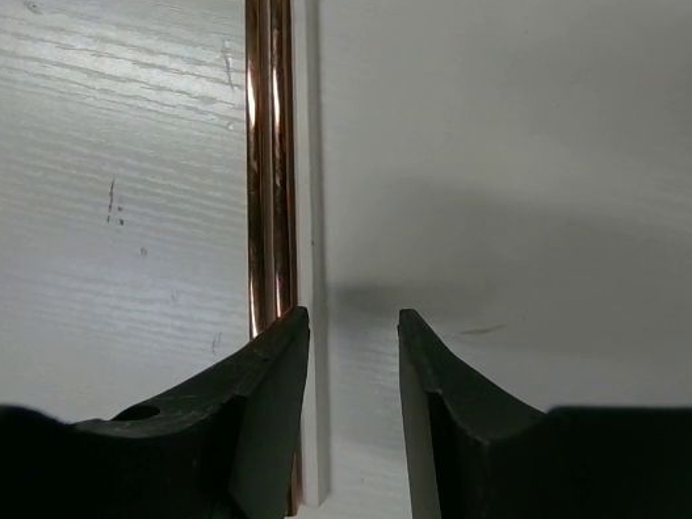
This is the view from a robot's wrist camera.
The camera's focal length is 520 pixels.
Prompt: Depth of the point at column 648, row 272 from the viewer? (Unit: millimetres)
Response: approx. 151 mm

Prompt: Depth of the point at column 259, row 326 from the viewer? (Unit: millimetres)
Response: approx. 168 mm

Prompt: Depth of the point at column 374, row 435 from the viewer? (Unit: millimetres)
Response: approx. 178 mm

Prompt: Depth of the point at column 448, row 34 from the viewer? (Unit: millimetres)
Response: approx. 137 mm

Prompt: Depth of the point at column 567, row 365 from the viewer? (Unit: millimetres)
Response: approx. 163 mm

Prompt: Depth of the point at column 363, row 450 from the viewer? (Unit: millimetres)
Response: approx. 180 mm

